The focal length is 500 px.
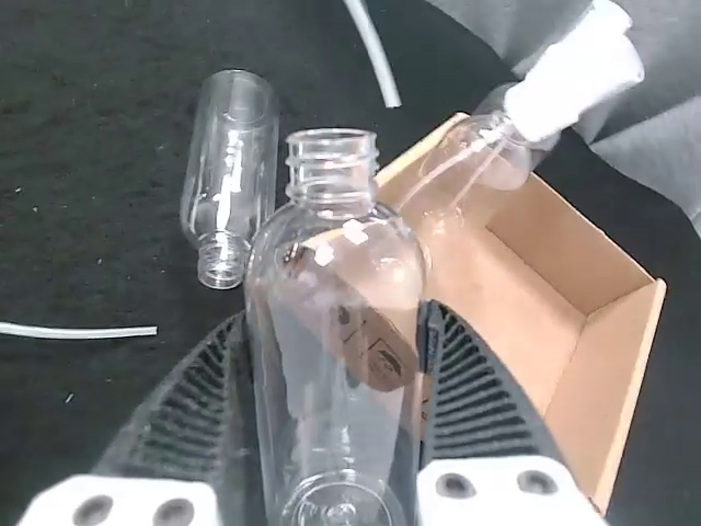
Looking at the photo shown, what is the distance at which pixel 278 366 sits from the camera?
0.115 m

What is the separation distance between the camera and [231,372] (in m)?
0.109

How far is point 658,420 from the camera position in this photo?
0.960 feet

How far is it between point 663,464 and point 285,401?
26.3cm

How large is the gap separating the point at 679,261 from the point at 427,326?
0.367m

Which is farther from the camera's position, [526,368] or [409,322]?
[526,368]

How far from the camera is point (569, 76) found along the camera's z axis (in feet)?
0.594

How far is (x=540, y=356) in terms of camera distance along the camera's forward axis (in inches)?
10.93

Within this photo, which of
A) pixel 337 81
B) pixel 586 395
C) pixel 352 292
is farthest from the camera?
pixel 337 81

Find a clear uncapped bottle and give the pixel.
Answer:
[333,296]

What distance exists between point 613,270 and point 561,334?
0.156 feet

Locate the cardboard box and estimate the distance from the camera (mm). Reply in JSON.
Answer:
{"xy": [569, 329], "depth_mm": 299}

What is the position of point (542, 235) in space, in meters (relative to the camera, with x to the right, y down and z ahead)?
(0.120, -0.013, 0.301)

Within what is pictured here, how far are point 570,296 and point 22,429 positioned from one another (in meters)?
0.289

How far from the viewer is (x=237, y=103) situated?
24.0cm

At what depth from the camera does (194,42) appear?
1.015 feet

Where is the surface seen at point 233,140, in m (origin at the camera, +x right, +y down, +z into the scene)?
(-0.051, -0.054, 0.230)

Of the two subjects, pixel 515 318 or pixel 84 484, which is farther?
pixel 515 318

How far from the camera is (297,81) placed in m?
0.328
